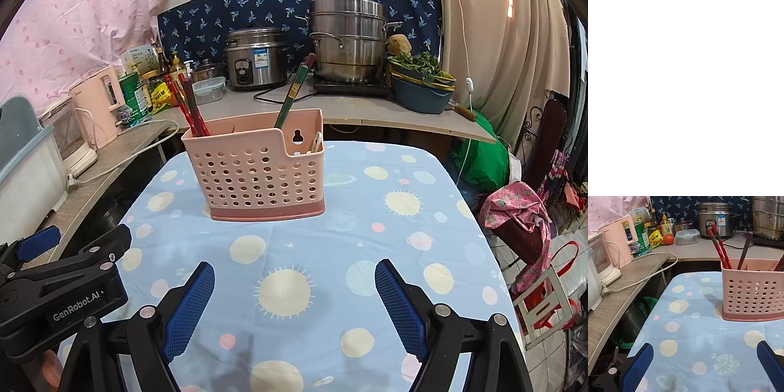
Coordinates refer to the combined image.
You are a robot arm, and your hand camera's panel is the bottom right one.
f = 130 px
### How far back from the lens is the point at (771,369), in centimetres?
approx. 6.3 cm

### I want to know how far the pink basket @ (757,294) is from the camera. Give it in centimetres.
approx. 24.7 cm

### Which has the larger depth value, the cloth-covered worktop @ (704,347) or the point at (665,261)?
the point at (665,261)

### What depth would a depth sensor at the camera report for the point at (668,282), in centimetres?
approx. 76.7 cm

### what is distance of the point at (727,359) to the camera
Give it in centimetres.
approx. 23.2 cm

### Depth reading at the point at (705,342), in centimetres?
approx. 27.8 cm

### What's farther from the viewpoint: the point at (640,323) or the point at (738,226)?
the point at (738,226)

